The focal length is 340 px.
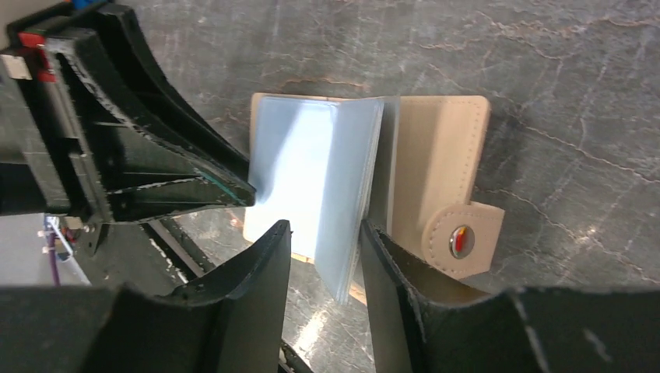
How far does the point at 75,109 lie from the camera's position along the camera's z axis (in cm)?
14.6

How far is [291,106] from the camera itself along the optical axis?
204mm

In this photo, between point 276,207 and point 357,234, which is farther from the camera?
point 276,207

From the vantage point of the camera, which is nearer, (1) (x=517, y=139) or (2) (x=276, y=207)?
(1) (x=517, y=139)

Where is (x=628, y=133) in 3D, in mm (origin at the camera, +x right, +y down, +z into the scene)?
(118, -22, 131)

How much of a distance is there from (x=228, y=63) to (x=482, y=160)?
7.50 inches

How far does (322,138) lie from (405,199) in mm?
74

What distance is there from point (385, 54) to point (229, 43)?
127 mm

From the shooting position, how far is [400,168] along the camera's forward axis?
141 mm

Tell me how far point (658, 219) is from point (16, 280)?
72.7 cm

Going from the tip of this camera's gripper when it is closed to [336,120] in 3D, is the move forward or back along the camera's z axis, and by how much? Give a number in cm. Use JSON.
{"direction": "forward", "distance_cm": 3.7}

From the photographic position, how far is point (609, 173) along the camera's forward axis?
0.443 feet

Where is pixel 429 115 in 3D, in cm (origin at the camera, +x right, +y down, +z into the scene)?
(4.0, -2.9, 13.2)

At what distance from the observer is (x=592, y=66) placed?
13.6cm

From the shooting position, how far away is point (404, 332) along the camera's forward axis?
65 millimetres

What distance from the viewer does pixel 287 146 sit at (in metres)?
0.208

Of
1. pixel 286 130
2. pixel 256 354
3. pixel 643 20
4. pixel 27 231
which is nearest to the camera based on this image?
pixel 256 354

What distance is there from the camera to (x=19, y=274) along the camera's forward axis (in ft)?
1.653

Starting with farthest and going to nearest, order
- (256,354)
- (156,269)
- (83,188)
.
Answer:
(156,269)
(83,188)
(256,354)

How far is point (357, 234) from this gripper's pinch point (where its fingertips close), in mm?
15

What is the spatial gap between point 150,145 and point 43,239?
410mm

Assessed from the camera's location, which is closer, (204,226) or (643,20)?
(643,20)

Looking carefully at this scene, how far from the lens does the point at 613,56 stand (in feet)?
0.436

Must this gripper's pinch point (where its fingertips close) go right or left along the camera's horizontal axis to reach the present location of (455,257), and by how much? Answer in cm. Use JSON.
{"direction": "right", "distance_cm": 5.0}

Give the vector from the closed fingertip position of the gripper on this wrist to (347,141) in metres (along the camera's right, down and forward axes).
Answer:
(0.010, -0.039, 0.014)

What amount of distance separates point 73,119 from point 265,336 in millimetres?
134

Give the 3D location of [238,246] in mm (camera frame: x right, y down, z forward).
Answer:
(-67, 44, 252)
